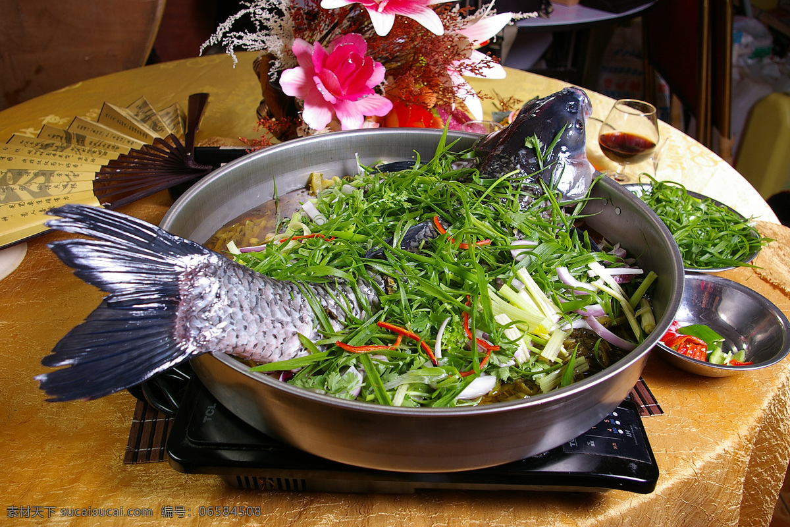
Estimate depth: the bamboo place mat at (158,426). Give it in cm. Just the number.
41.4
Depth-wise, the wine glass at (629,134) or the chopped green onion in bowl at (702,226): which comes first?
chopped green onion in bowl
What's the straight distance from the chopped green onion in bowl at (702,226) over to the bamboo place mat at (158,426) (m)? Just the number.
0.509
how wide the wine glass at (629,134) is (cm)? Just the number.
6.8
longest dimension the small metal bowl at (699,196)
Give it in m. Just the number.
0.156
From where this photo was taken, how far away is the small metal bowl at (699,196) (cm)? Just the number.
62.3
